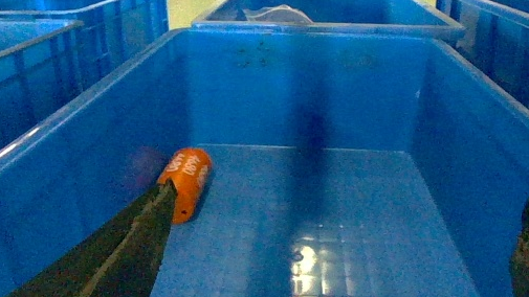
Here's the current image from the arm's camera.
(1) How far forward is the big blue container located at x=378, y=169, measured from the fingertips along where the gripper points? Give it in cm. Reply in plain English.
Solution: The big blue container located at x=378, y=169 lies ahead of the gripper tips, along the gripper axis, by 32.5 centimetres.
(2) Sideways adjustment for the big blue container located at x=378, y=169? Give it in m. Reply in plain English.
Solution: The left/right displacement of the big blue container located at x=378, y=169 relative to the tool tip is 0.089 metres right.
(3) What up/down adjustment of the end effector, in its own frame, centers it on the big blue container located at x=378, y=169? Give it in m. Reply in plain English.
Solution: The gripper's vertical error to the big blue container located at x=378, y=169, expressed in its own frame, is 0.259 metres down.
